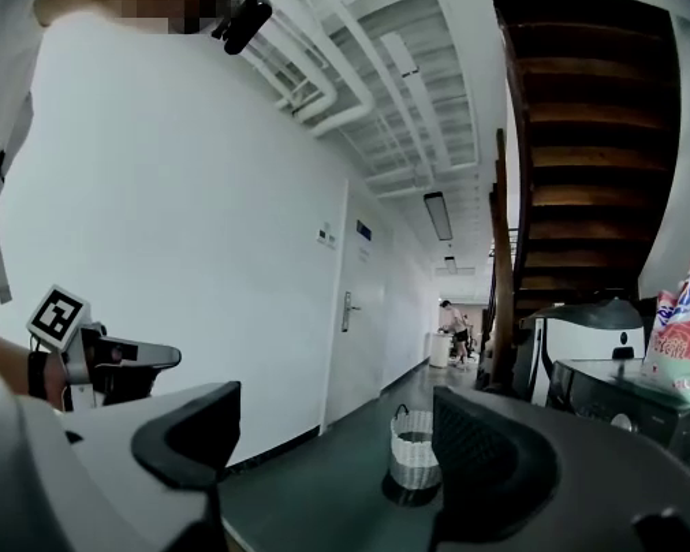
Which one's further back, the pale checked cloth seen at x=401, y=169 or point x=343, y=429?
Not in view
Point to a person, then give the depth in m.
x=457, y=321, 4.2 meters
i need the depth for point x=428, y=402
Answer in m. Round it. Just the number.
2.2
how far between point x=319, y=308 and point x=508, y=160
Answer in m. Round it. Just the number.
1.9
